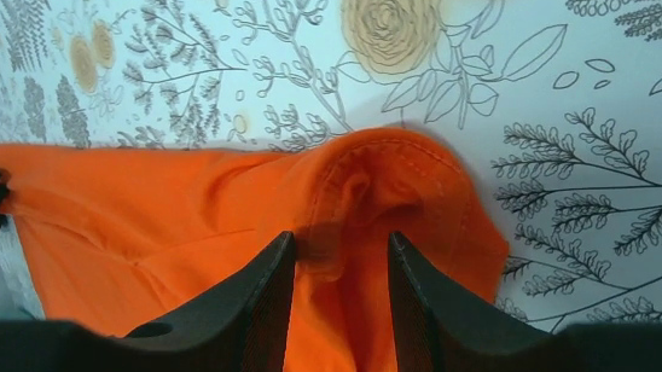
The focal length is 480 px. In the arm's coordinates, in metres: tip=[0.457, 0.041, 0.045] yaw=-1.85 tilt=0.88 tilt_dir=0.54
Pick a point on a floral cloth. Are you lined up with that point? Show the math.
Floral cloth: at (541, 27)
Spot straight below the gripper: (378, 223)
Error right in the picture ≈ 0.044 m
Error up in the picture ≈ 0.064 m
Picture right, in the arm's axes = (cos(yaw), sin(yaw)) = (cos(-1.85), sin(-1.85)) = (-0.276, -0.961)
Picture up, in the arm's axes = (-sin(yaw), cos(yaw)) = (0.961, -0.276)
Move = error right * picture right + error up * picture up = 0.044 * (-0.276, -0.961) + 0.064 * (0.961, -0.276) = (0.049, -0.060) m
Goal = tip + move = (0.457, 0.041) + (0.049, -0.060) = (0.506, -0.019) m
Length of the move = sqrt(0.049^2 + (-0.060)^2) = 0.077 m
Lined up (within 0.02 m)? 0.077 >= 0.02, so no
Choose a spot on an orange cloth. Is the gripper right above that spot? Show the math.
Orange cloth: at (131, 232)
Spot straight below the gripper: (378, 223)
Error right in the picture ≈ -0.195 m
Error up in the picture ≈ -0.061 m
Picture right, in the arm's axes = (cos(yaw), sin(yaw)) = (cos(-1.85), sin(-1.85)) = (-0.276, -0.961)
Picture up, in the arm's axes = (-sin(yaw), cos(yaw)) = (0.961, -0.276)
Move = error right * picture right + error up * picture up = -0.195 * (-0.276, -0.961) + (-0.061) * (0.961, -0.276) = (-0.005, 0.204) m
Goal = tip + move = (0.457, 0.041) + (-0.005, 0.204) = (0.452, 0.245) m
Length of the move = sqrt((-0.005)^2 + 0.204^2) = 0.204 m
Lined up (within 0.02 m)? 0.204 >= 0.02, so no
